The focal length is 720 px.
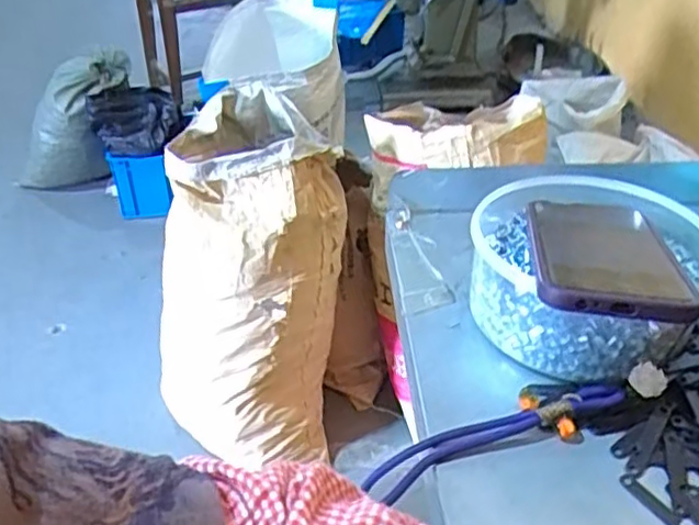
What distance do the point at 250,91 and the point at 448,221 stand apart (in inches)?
37.60

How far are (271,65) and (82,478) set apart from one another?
1971mm

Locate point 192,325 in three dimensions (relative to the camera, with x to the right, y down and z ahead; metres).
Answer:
(-0.295, 0.118, 1.332)

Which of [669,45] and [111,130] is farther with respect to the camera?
[669,45]

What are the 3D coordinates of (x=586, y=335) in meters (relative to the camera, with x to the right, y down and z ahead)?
(0.139, 0.043, 0.428)

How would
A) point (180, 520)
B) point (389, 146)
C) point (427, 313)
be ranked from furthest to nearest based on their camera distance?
point (389, 146) > point (427, 313) > point (180, 520)

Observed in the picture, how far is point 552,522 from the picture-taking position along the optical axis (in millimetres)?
369

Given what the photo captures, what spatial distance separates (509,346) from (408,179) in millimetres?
199

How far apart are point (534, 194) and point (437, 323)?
11.7 centimetres

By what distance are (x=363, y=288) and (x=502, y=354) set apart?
44.35 inches

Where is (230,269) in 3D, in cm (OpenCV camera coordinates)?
(-20.3, 1.2, 121.7)

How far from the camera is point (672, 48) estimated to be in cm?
258.9

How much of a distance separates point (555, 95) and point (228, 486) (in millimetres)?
2253

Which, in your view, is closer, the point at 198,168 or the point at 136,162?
the point at 198,168

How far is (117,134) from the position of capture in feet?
6.997

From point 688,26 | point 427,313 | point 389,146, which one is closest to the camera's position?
point 427,313

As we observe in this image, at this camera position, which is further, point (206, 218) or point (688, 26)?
point (688, 26)

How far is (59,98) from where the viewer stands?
86.81 inches

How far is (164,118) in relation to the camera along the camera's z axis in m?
2.180

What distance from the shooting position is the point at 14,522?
20.3cm

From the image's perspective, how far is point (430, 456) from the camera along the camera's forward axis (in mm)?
397

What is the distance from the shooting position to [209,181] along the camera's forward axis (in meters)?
1.190

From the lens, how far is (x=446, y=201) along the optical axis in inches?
24.28
